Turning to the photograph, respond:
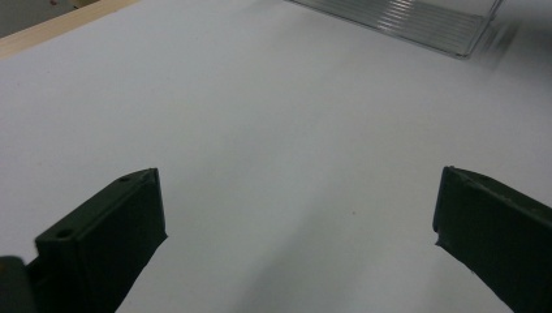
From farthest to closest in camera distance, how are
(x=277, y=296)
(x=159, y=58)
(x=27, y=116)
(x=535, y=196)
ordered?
(x=159, y=58) > (x=27, y=116) > (x=535, y=196) > (x=277, y=296)

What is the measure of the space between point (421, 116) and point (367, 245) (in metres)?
0.13

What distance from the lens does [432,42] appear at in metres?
0.30

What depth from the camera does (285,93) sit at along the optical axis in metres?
0.25

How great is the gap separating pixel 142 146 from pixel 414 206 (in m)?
0.20

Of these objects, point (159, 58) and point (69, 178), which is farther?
point (159, 58)

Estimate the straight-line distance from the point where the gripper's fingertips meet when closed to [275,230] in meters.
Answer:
0.07

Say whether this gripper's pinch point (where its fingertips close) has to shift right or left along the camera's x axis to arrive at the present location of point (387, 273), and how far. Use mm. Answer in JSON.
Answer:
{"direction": "right", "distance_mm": 53}

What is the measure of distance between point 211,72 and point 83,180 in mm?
142

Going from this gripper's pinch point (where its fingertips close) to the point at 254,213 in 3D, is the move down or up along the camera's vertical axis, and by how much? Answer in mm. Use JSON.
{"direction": "down", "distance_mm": 28}

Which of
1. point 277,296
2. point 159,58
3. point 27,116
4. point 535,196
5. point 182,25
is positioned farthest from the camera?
point 182,25

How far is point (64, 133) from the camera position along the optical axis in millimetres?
220

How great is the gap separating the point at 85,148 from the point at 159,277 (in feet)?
0.40

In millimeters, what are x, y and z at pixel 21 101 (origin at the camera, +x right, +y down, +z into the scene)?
(-221, -48, 243)

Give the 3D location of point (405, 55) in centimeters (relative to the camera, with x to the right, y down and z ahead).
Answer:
(13.2, -10.3, 28.7)

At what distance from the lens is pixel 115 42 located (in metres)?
0.30

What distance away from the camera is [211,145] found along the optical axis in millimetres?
214

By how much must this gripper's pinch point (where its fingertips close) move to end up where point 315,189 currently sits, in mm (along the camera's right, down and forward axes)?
(17, 15, 77)

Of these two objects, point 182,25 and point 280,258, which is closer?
point 280,258

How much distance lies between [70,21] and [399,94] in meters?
0.41

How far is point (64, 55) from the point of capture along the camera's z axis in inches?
11.25

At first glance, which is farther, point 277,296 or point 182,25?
point 182,25

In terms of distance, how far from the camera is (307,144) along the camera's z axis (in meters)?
0.21

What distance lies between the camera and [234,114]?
0.771ft

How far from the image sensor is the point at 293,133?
22.2 cm

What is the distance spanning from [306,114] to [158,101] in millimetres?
128

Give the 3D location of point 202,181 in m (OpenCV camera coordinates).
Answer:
(-0.051, 0.017, 0.194)
